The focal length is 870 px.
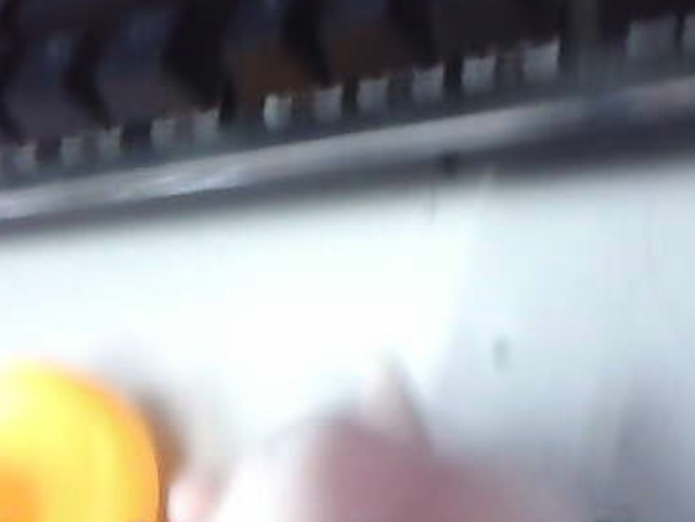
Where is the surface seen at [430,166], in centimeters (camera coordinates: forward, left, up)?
(16.3, -1.5, 1.8)

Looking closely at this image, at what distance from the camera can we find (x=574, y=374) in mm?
131

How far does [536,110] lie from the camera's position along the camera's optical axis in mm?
124

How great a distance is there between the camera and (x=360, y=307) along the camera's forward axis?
15.8 cm

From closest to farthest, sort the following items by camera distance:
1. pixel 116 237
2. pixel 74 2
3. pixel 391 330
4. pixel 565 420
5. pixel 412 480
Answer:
1. pixel 412 480
2. pixel 565 420
3. pixel 391 330
4. pixel 74 2
5. pixel 116 237

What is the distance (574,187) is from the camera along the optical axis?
145 millimetres

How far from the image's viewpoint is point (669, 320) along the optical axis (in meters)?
0.127

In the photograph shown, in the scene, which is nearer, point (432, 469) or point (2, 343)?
point (432, 469)

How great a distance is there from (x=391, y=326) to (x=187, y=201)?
63 millimetres

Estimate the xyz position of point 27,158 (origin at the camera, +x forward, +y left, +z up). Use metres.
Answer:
(0.181, 0.062, 0.020)

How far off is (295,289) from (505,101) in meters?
0.060

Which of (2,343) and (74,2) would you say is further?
(2,343)

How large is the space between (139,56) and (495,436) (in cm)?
8.7

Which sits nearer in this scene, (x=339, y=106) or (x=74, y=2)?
(x=339, y=106)

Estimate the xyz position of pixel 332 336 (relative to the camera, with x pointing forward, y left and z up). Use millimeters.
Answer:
(158, 3, -13)

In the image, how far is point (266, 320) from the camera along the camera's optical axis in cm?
16.8

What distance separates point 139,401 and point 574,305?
0.283ft

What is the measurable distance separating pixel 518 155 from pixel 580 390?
0.045m

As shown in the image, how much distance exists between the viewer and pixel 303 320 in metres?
0.163

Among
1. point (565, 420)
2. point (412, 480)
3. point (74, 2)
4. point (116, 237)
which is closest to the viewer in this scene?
point (412, 480)

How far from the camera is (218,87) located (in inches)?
6.04

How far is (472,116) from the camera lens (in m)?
0.129

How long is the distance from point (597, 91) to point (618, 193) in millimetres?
27
